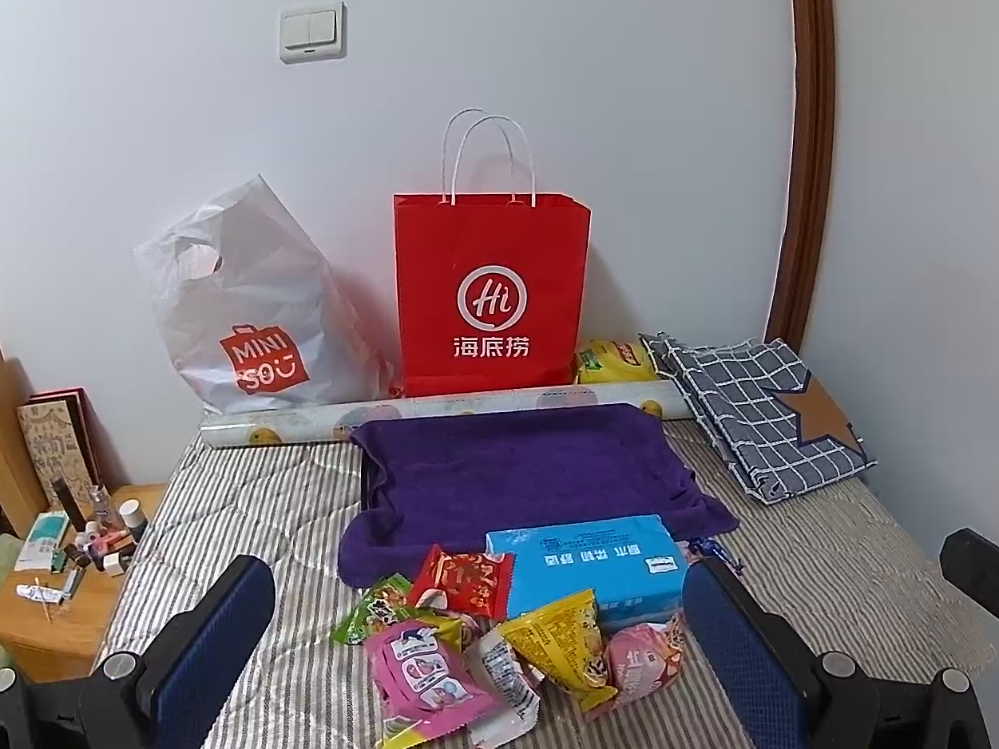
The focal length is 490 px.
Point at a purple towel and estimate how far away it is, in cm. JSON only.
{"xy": [442, 479], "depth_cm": 52.6}
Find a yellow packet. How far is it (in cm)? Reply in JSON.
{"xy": [557, 638], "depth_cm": 29.5}
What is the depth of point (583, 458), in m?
0.56
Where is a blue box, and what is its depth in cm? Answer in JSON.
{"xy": [632, 562], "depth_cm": 35.8}
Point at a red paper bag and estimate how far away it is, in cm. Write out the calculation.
Pixel: (490, 270)
Opposite edges: (397, 268), (585, 259)
Size in the image = √((585 − 397)² + (268 − 259)²) = 188 px
Real size ≈ 22.6 cm
Depth = focal length × real size ÷ size in the image = 490 × 22.6 ÷ 188 = 58.9 cm
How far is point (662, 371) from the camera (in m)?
0.69
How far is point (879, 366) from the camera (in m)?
0.58
